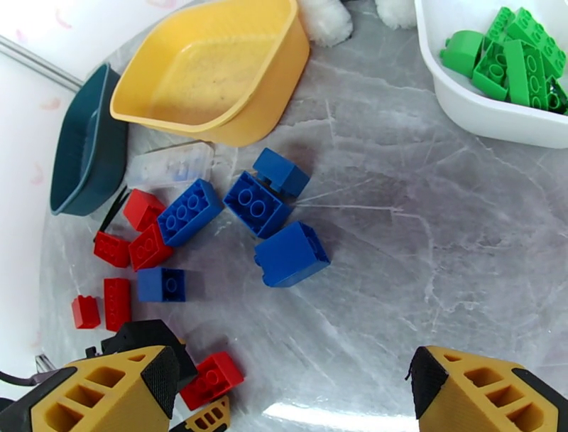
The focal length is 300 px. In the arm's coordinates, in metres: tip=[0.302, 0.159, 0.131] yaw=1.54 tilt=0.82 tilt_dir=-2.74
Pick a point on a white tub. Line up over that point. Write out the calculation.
White tub: pixel (501, 120)
Where the gripper would land: (365, 326)
Error right in the image ~ 0.108 m
Error up in the image ~ 0.118 m
Image right, in the arm's axes = (cos(yaw), sin(yaw)) = (cos(1.54), sin(1.54)) = (0.031, 1.000)
Image up, in the arm's axes = (-sin(yaw), cos(yaw)) = (-1.000, 0.031)
Move = error right * image right + error up * image up = 0.108 * (0.031, 1.000) + 0.118 * (-1.000, 0.031) = (-0.115, 0.112) m
Goal = tip + move = (0.302, 0.159) + (-0.115, 0.112) = (0.187, 0.271) m
Length of the move = sqrt((-0.115)**2 + 0.112**2) = 0.161 m
Lined up already (within 0.02 m)? 0.161 >= 0.02, so no
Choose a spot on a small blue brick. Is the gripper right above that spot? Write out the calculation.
Small blue brick: pixel (277, 171)
Where the gripper would land: (365, 326)
Error right in the image ~ -0.052 m
Error up in the image ~ 0.111 m
Image right, in the arm's axes = (cos(yaw), sin(yaw)) = (cos(1.54), sin(1.54)) = (0.031, 1.000)
Image up, in the arm's axes = (-sin(yaw), cos(yaw)) = (-1.000, 0.031)
Move = error right * image right + error up * image up = -0.052 * (0.031, 1.000) + 0.111 * (-1.000, 0.031) = (-0.113, -0.049) m
Goal = tip + move = (0.302, 0.159) + (-0.113, -0.049) = (0.189, 0.110) m
Length of the move = sqrt((-0.113)**2 + (-0.049)**2) = 0.123 m
Lined up (within 0.02 m)? 0.123 >= 0.02, so no
